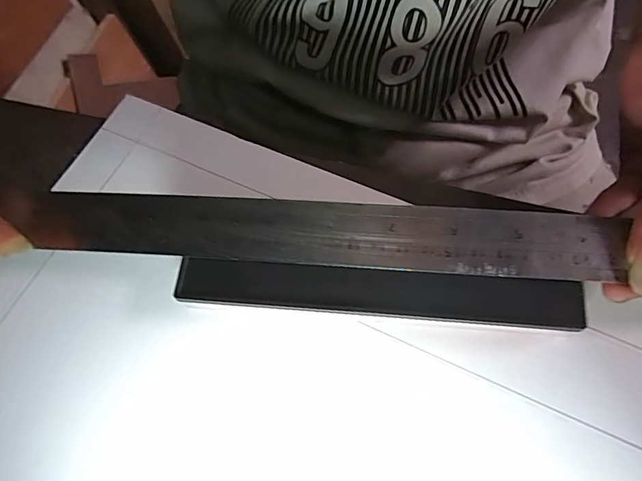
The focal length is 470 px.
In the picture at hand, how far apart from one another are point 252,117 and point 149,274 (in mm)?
221

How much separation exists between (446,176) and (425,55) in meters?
0.12

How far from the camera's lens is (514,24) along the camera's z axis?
27.7cm

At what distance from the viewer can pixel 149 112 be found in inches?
10.28

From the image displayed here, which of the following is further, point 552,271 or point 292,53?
point 292,53

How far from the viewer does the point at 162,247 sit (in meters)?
0.20

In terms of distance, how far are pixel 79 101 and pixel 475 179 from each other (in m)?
0.94

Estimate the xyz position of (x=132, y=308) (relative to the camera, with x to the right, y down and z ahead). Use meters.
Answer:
(-0.083, 0.031, 0.216)

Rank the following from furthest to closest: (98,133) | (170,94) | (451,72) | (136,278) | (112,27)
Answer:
(170,94) → (112,27) → (451,72) → (98,133) → (136,278)

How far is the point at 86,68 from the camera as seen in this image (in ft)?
3.46

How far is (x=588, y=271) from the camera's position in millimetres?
175

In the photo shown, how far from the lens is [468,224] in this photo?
188mm

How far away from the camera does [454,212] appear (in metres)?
0.19

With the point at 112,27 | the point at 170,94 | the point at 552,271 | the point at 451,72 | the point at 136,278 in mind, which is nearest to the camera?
the point at 552,271

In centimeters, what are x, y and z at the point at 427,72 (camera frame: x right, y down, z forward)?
(7.0, -10.8, 30.1)

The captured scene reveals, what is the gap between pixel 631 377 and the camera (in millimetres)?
178

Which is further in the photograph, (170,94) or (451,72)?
(170,94)

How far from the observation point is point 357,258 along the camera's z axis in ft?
0.62

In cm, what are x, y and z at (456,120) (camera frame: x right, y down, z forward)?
(9.9, -8.6, 33.6)

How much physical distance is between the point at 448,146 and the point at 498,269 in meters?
0.20

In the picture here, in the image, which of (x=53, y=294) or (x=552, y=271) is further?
(x=53, y=294)

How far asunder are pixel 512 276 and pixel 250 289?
0.341 ft

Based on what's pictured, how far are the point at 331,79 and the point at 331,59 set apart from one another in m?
0.01
